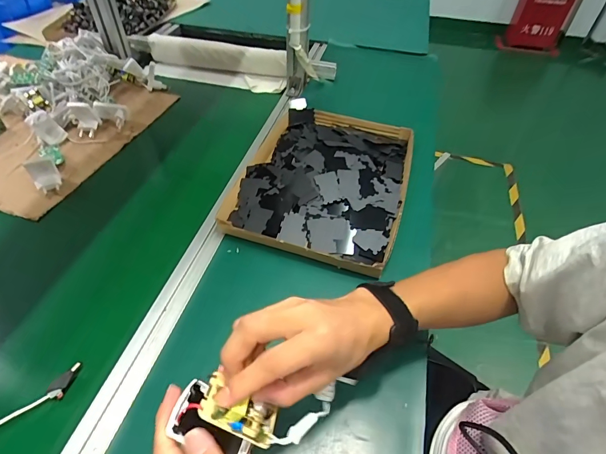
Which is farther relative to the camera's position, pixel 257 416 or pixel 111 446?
pixel 111 446

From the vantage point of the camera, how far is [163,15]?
3.574 ft

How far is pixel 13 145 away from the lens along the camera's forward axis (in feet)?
2.213

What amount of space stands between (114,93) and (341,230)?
63.1cm

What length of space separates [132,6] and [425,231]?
1.348m

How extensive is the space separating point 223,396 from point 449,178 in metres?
1.740

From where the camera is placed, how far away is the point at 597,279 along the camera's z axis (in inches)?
11.98

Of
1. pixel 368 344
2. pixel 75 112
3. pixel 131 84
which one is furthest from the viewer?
pixel 131 84

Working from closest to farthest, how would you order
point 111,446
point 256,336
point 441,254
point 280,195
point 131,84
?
point 256,336 → point 111,446 → point 280,195 → point 131,84 → point 441,254

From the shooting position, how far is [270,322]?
0.815 feet

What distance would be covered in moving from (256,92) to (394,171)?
1.401 feet

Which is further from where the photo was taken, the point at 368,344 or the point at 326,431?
the point at 326,431

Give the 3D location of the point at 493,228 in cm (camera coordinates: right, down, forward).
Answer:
(89.2, 0.7, 168.7)

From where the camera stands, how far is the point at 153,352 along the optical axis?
417mm

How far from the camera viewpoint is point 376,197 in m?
0.545

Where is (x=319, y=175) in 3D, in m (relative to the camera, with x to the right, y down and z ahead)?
(0.026, -0.080, 0.565)

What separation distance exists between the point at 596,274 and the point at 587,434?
0.127m

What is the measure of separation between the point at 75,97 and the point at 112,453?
0.640m

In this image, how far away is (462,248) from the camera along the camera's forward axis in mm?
1582

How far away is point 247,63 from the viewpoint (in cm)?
88.6

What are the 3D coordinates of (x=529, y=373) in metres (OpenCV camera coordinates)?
(0.369, 0.239, 0.588)

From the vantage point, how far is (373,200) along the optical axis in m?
0.543

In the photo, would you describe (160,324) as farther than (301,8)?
No
